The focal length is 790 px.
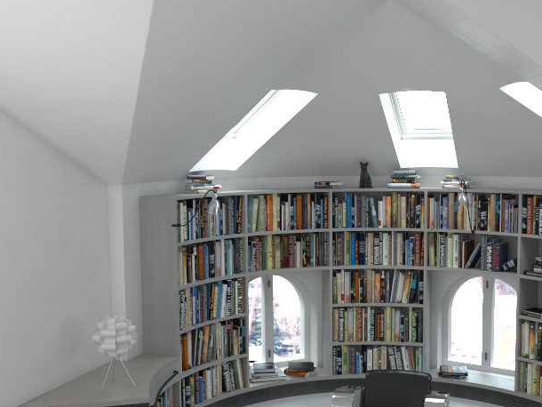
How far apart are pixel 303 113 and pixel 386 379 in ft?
7.96

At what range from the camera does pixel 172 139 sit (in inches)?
241

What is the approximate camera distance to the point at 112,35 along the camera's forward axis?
415cm

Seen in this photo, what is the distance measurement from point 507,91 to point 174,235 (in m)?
2.97

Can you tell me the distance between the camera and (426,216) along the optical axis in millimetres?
7665

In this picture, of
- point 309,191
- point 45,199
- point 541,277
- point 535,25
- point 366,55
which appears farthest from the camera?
point 309,191

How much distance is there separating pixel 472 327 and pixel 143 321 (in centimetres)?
2461

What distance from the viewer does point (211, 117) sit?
20.1ft

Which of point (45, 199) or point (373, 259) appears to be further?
point (373, 259)

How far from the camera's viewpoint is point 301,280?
319 inches

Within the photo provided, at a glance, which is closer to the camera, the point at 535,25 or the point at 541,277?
the point at 535,25

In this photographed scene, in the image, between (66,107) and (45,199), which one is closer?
(66,107)

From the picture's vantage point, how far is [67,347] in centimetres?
600

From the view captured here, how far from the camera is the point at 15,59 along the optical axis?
4568mm

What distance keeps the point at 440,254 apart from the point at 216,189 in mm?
2304

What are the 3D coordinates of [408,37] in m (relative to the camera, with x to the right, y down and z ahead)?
(1.08, -1.30, 6.19)

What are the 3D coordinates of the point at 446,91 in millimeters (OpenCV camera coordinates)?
(1488, -944, 6673)

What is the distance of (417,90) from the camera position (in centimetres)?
677

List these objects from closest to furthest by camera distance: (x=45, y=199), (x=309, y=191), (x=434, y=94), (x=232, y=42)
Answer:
1. (x=232, y=42)
2. (x=45, y=199)
3. (x=309, y=191)
4. (x=434, y=94)

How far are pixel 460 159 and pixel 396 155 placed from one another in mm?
617

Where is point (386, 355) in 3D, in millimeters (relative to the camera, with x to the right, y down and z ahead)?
(1215, 1587, 8173)

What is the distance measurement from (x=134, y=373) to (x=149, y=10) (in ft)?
10.9

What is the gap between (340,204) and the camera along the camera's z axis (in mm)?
7813
